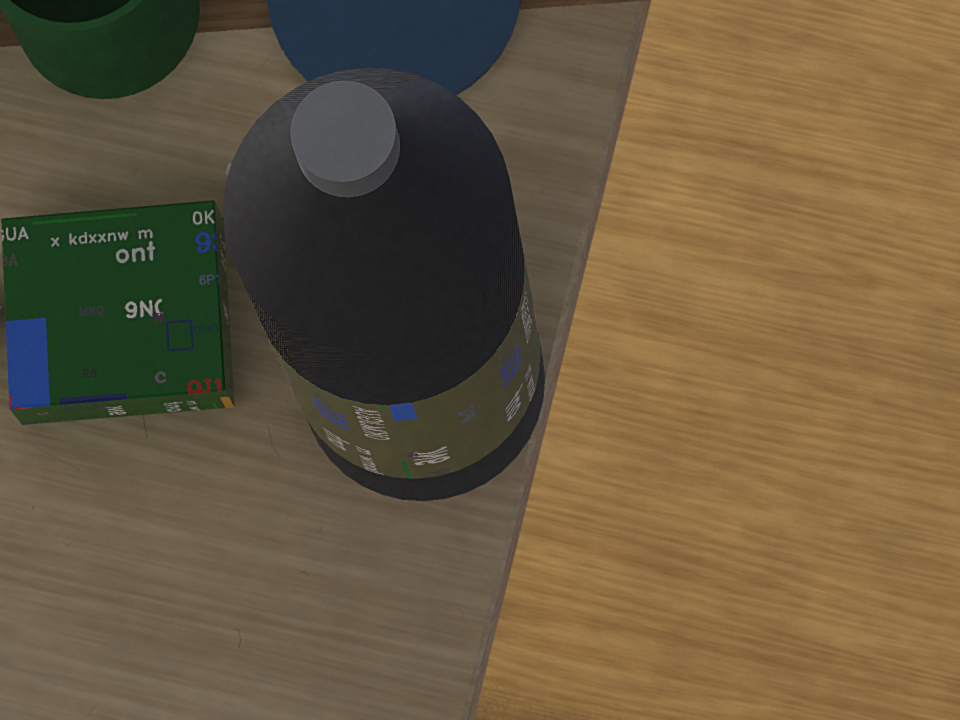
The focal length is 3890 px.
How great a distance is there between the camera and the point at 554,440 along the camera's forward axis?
2272 millimetres

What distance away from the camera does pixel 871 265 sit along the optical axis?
7.498 feet

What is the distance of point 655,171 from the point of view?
90.81 inches

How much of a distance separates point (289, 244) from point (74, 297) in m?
0.260

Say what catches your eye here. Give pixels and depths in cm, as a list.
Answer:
- bottle (390, 279): 114.6 cm

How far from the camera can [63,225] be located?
1396 millimetres

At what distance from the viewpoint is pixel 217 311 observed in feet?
4.545

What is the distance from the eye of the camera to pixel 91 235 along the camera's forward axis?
1.395 meters

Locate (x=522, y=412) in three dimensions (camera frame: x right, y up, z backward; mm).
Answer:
(15, -18, -1351)

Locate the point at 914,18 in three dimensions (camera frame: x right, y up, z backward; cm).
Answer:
(25.9, 20.4, -231.9)

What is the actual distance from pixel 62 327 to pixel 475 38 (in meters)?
0.186

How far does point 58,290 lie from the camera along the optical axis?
4.562 feet

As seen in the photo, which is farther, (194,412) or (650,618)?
(650,618)

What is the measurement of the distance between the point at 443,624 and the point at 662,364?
0.909m

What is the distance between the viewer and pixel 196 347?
54.44 inches

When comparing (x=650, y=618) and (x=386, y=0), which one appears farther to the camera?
(x=650, y=618)

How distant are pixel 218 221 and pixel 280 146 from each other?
0.860 ft

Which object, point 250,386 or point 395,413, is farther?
point 250,386
